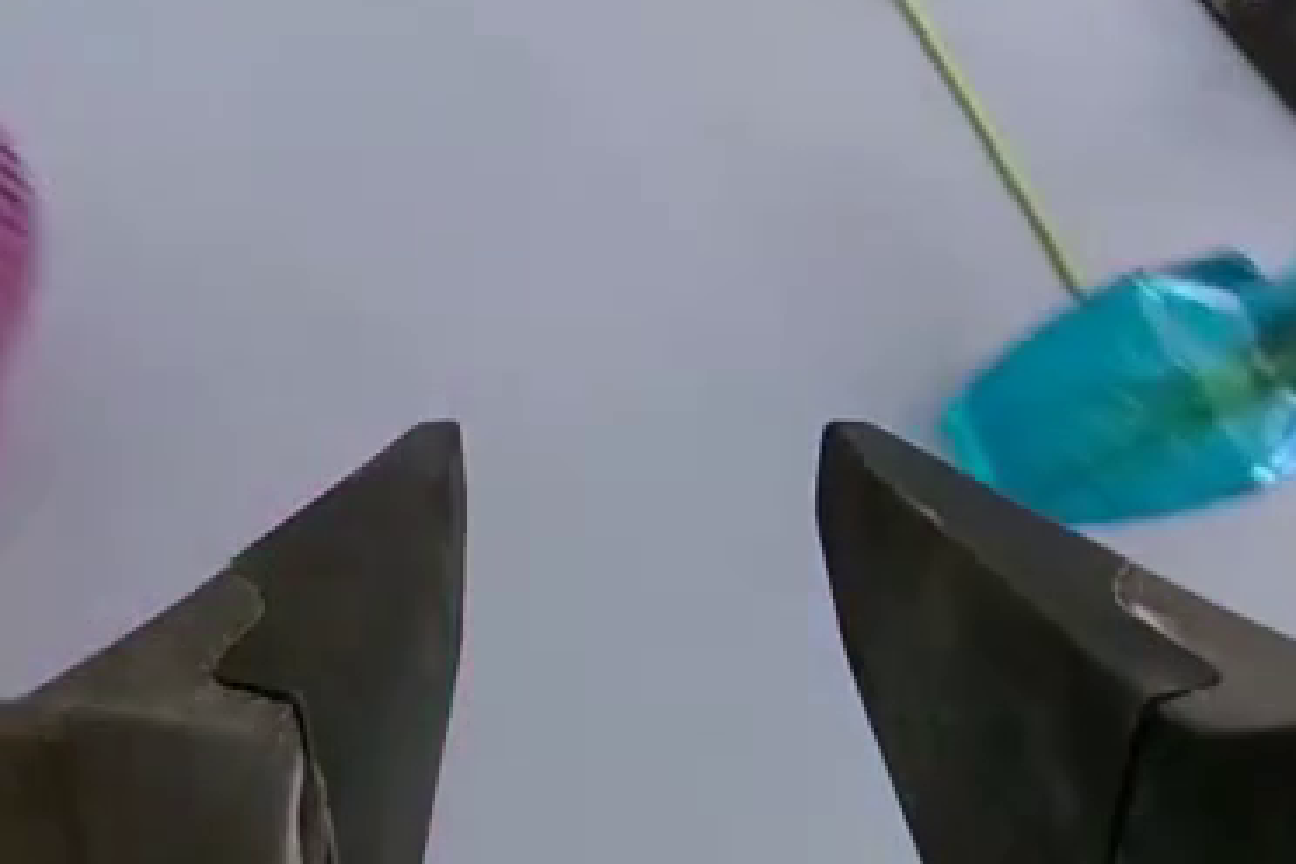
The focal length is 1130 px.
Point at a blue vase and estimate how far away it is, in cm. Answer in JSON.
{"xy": [1151, 409], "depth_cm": 31.8}
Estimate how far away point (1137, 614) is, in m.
0.067
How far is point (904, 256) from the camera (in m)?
0.423
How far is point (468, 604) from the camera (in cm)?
27.7
